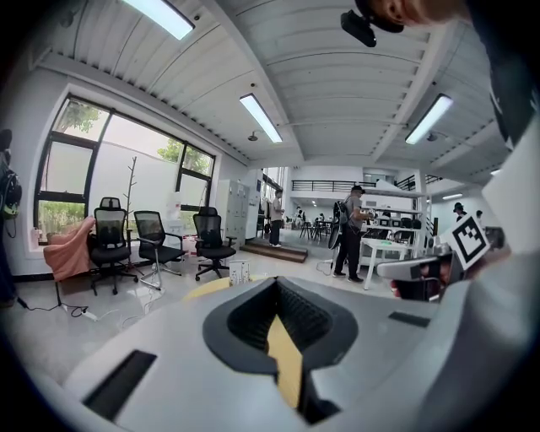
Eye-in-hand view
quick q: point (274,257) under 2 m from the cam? no
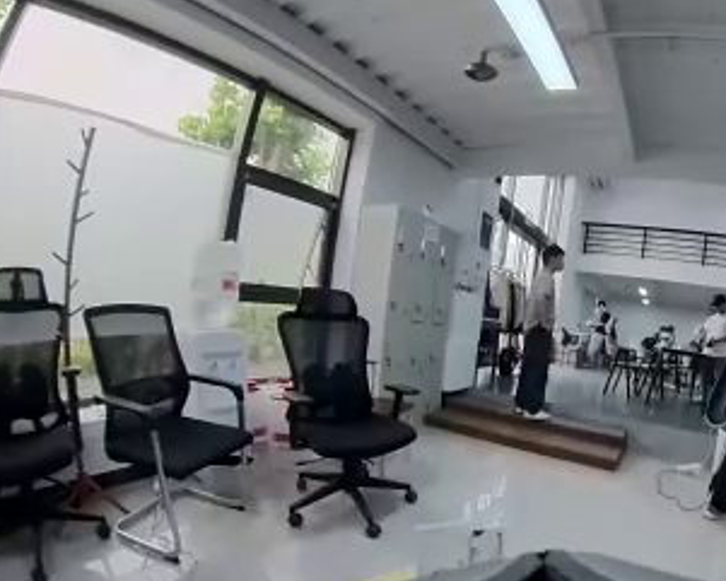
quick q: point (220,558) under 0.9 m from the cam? no
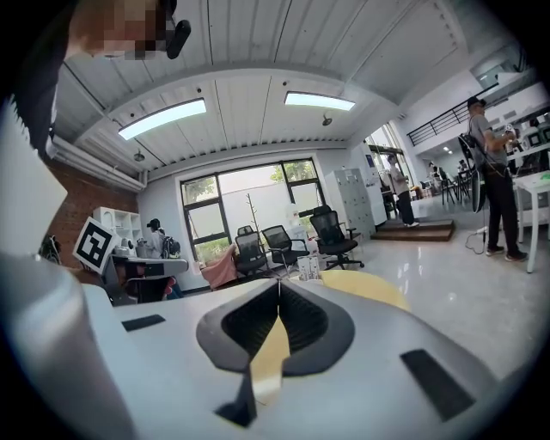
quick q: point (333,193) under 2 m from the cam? no
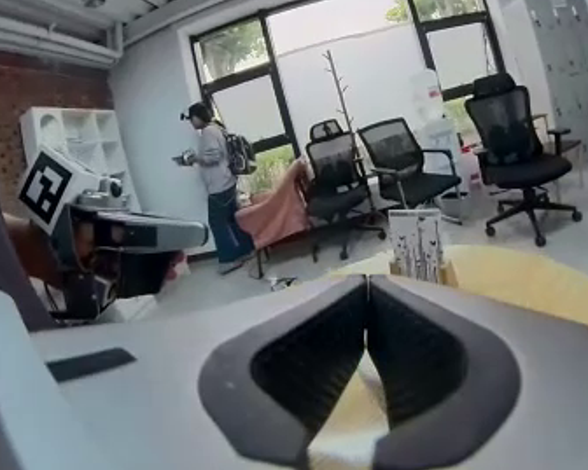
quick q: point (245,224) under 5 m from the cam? yes
